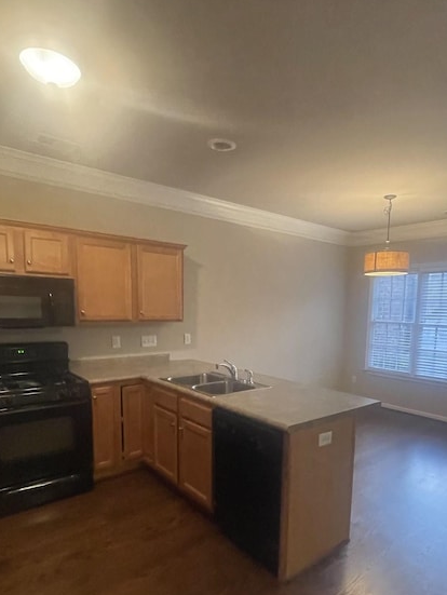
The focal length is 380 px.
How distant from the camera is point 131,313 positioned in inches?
145

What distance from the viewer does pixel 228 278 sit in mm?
4810

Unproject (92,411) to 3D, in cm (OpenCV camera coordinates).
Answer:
(-107, 96, 313)

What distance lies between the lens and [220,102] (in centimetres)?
245

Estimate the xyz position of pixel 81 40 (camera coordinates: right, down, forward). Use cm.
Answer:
(-63, -113, 202)

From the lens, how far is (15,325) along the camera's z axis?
10.1ft

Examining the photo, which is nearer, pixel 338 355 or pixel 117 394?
pixel 117 394

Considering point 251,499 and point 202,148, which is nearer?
point 251,499

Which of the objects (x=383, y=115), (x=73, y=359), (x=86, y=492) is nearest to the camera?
(x=383, y=115)

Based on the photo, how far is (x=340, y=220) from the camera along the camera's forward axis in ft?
17.6

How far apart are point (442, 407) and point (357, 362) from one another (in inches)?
58.3

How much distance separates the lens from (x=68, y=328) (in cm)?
366

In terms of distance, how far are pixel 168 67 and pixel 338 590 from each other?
2915mm

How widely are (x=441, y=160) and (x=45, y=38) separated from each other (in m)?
2.72

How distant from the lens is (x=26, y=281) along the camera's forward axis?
125 inches

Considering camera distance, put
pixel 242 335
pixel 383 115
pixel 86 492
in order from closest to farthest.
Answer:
pixel 383 115 < pixel 86 492 < pixel 242 335

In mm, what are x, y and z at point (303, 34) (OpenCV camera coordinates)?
(358, -1105, 1847)

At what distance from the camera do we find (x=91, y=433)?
308 centimetres

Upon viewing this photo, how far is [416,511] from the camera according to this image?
2653 millimetres

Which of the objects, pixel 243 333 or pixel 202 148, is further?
pixel 243 333

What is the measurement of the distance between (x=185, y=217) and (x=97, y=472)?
2757 millimetres

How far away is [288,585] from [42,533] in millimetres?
1677

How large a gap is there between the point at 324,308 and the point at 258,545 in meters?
4.28
